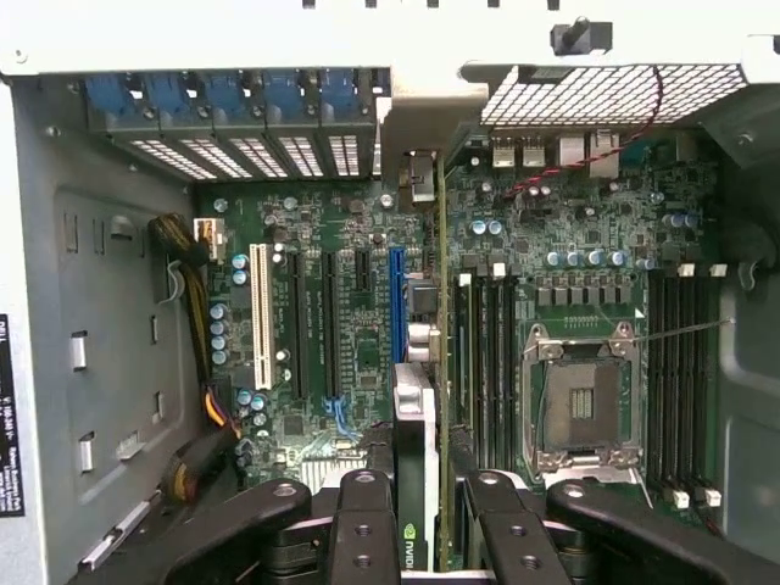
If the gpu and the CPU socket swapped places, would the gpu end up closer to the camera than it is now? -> no
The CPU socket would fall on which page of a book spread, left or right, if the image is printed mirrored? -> left
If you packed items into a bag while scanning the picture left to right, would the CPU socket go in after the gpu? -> yes
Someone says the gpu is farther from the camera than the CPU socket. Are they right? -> no
